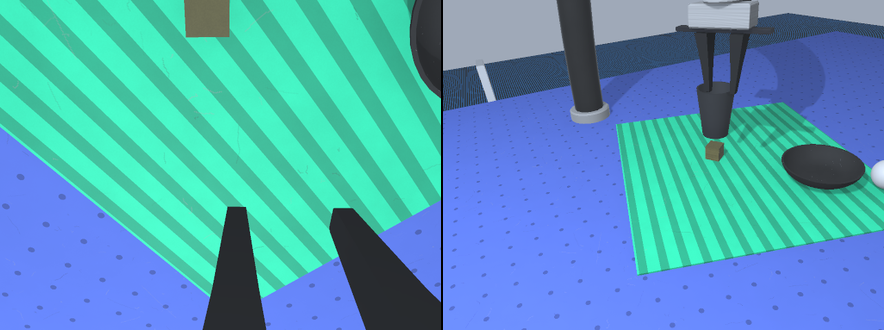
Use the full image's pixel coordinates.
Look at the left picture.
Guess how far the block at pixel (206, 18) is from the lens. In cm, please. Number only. 20.8
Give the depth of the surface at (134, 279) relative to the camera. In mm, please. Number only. 347
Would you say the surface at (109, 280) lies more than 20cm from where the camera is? yes
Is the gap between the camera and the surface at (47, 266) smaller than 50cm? yes
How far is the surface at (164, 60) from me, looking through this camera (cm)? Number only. 24.4
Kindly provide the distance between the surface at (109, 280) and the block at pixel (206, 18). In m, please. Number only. 0.253
